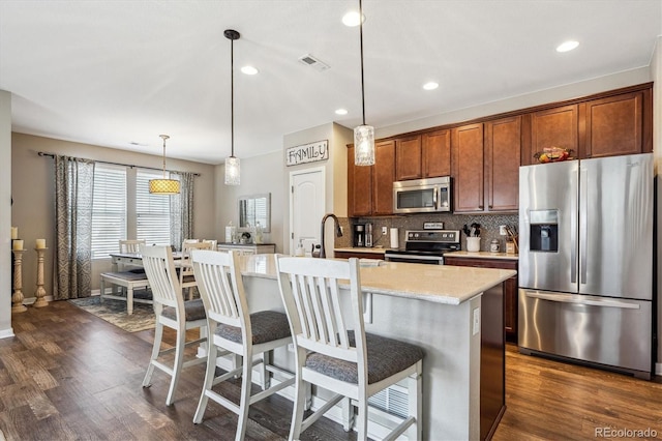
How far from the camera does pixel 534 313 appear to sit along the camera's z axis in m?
3.21

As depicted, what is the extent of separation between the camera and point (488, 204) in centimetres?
389

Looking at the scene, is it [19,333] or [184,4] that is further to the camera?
[19,333]

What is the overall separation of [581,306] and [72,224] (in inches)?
273

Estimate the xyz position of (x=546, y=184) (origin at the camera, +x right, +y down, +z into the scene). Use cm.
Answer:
(196, -32, 315)

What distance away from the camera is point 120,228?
633 cm

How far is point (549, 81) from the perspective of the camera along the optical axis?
345 cm

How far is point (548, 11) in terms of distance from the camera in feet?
7.66

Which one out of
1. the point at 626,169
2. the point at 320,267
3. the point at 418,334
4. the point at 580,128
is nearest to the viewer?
the point at 320,267

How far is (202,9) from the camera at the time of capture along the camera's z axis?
7.55 feet

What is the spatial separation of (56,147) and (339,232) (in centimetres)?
574

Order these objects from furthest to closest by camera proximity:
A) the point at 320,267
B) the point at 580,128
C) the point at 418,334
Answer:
the point at 580,128, the point at 418,334, the point at 320,267

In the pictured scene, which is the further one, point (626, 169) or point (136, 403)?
point (626, 169)

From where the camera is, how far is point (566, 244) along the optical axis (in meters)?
3.04

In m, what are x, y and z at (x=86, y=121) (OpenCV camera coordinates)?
(-3.33, -1.34, 4.72)

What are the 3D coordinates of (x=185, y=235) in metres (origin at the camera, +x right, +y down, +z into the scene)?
(-2.99, 0.31, 7.14)

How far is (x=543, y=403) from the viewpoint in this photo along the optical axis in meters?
2.35

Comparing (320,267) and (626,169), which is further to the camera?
(626,169)

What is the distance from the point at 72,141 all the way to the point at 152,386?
5.03 meters

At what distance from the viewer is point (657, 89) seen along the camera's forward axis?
2.84 m

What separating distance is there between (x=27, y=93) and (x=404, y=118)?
4.35m

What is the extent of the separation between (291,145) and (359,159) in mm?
3161

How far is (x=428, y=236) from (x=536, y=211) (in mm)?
1507
